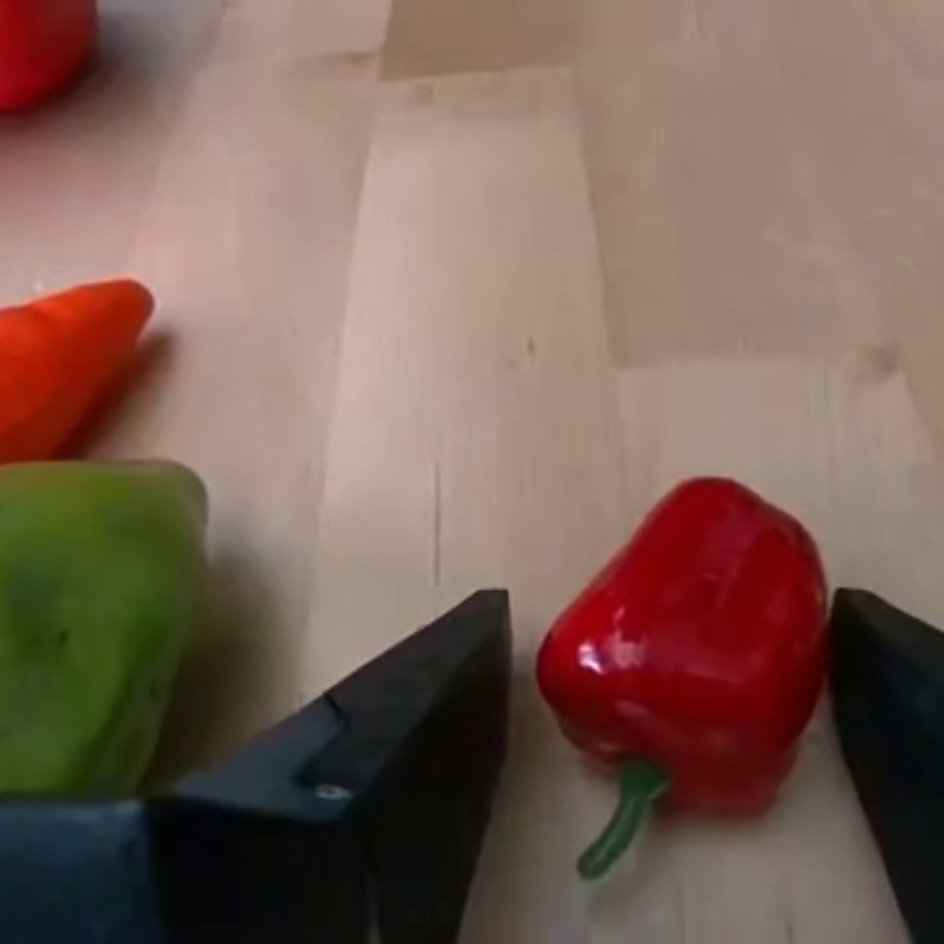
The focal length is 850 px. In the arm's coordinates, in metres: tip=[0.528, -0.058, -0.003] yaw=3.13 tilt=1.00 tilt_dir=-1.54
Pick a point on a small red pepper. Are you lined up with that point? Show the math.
Small red pepper: pixel (685, 638)
Where the gripper would land if it went straight down: (678, 628)
Offset right in the picture: about 0.000 m
Offset up in the picture: about -0.010 m
Picture right, in the arm's axes = (cos(yaw), sin(yaw)) = (cos(3.13), sin(3.13)) = (-1.000, 0.012)
Picture up, in the arm's axes = (-sin(yaw), cos(yaw)) = (-0.012, -1.000)
Move = offset right * picture right + offset up * picture up = 0.000 * (-1.000, 0.012) + (-0.010) * (-0.012, -1.000) = (0.000, 0.010) m
Goal = tip + move = (0.528, -0.058) + (0.000, 0.010) = (0.528, -0.048) m
Distance to move = sqrt(0.000^2 + 0.010^2) = 0.010 m
Lined up (within 0.02 m)? 0.010 < 0.02, so yes
